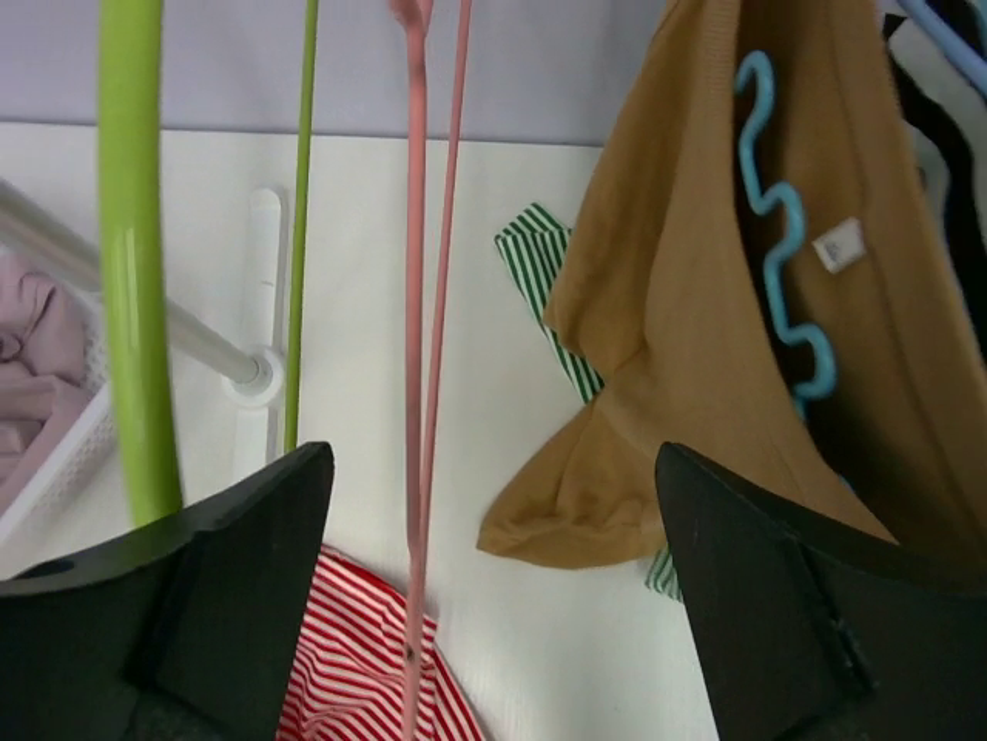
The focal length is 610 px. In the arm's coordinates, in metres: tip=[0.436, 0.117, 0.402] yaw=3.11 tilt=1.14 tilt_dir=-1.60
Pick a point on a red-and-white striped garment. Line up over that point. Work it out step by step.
Red-and-white striped garment: pixel (344, 686)
Where the gripper would land: (504, 519)
Gap right in the picture: about -0.128 m
Gap up in the picture: about -0.128 m
Picture right, in the arm's axes = (cos(yaw), sin(yaw)) = (cos(3.11), sin(3.11)) = (-1.000, 0.032)
Picture up, in the arm's axes = (-sin(yaw), cos(yaw)) = (-0.032, -1.000)
Move = gap right * picture right + gap up * picture up = -0.128 * (-1.000, 0.032) + (-0.128) * (-0.032, -1.000) = (0.132, 0.124) m
Goal = tip + move = (0.436, 0.117) + (0.132, 0.124) = (0.568, 0.241) m
Distance to move = sqrt(0.132^2 + 0.124^2) = 0.181 m
Lined up to begin with (within 0.02 m)? 0.181 >= 0.02, so no
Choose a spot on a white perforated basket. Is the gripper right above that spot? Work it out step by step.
White perforated basket: pixel (84, 448)
Where the gripper would land: (504, 519)
Gap right in the picture: about -0.314 m
Gap up in the picture: about 0.050 m
Picture right, in the arm's axes = (cos(yaw), sin(yaw)) = (cos(3.11), sin(3.11)) = (-1.000, 0.032)
Picture up, in the arm's axes = (-sin(yaw), cos(yaw)) = (-0.032, -1.000)
Move = gap right * picture right + gap up * picture up = -0.314 * (-1.000, 0.032) + 0.050 * (-0.032, -1.000) = (0.312, -0.060) m
Goal = tip + move = (0.436, 0.117) + (0.312, -0.060) = (0.748, 0.057) m
Distance to move = sqrt(0.312^2 + (-0.060)^2) = 0.318 m
Lined up (within 0.02 m)? 0.318 >= 0.02, so no
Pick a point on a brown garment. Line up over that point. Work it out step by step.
Brown garment: pixel (656, 294)
Where the gripper would land: (504, 519)
Gap right in the picture: about 0.097 m
Gap up in the picture: about 0.127 m
Picture right, in the arm's axes = (cos(yaw), sin(yaw)) = (cos(3.11), sin(3.11)) = (-1.000, 0.032)
Picture up, in the arm's axes = (-sin(yaw), cos(yaw)) = (-0.032, -1.000)
Move = gap right * picture right + gap up * picture up = 0.097 * (-1.000, 0.032) + 0.127 * (-0.032, -1.000) = (-0.101, -0.124) m
Goal = tip + move = (0.436, 0.117) + (-0.101, -0.124) = (0.335, -0.007) m
Distance to move = sqrt((-0.101)^2 + (-0.124)^2) = 0.160 m
Lined up to begin with (within 0.02 m)? 0.160 >= 0.02, so no
